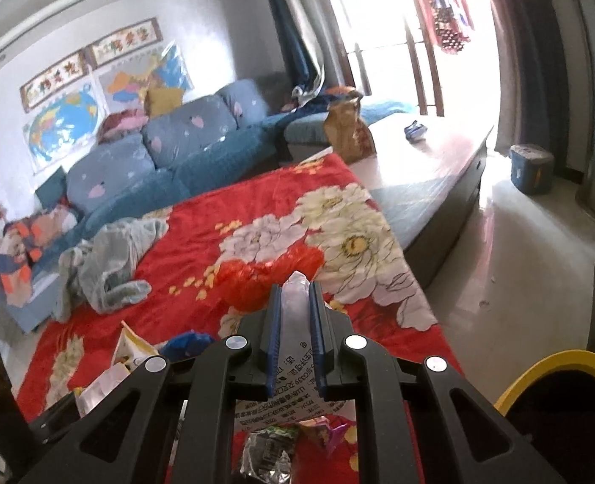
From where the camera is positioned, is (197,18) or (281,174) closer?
(281,174)

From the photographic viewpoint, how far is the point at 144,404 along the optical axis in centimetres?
4.9

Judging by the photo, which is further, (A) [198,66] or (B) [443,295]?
(A) [198,66]

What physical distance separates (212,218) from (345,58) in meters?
2.56

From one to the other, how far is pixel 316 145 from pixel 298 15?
158.6cm

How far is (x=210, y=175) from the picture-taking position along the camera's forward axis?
6.127ft

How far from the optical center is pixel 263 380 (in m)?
0.07

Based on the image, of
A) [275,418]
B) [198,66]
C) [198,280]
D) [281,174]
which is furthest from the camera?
[198,66]

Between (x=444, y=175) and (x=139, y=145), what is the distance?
8.377 ft

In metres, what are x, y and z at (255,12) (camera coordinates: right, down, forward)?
(-0.532, -2.976, 2.379)

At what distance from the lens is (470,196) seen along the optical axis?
1014 mm

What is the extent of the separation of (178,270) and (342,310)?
1.030 ft

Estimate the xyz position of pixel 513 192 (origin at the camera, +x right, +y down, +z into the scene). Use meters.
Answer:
(1.352, -0.286, 1.186)

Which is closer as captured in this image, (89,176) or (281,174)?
(281,174)

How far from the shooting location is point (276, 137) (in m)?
2.12

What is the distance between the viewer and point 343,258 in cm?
35.1

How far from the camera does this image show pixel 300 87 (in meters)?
2.32

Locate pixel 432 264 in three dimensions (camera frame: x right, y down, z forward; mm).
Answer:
(465, 81, 814)

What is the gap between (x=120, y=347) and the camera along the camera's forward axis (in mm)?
190

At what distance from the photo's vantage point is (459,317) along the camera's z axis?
2.585ft

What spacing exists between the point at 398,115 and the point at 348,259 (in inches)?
60.11

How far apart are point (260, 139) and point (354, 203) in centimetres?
187.9

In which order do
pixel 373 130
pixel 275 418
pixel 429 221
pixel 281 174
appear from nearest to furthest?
pixel 275 418
pixel 429 221
pixel 281 174
pixel 373 130
